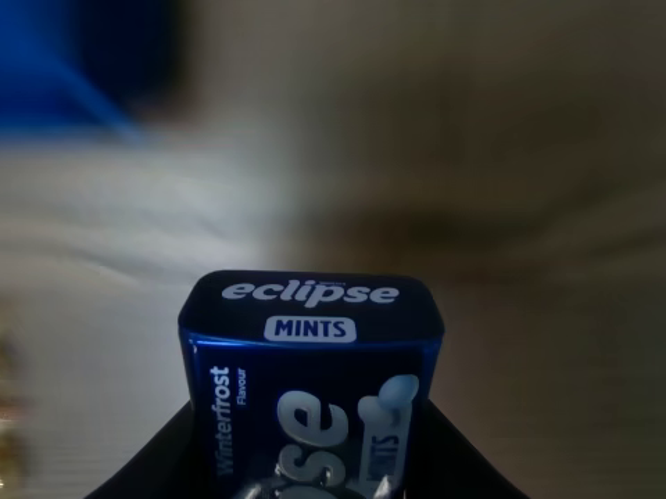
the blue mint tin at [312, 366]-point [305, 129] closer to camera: The blue mint tin at [312, 366]
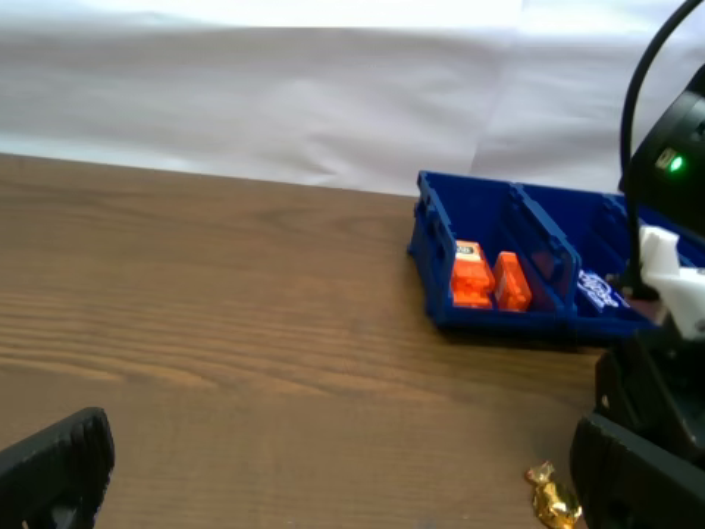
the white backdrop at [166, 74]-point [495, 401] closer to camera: Point [495, 401]
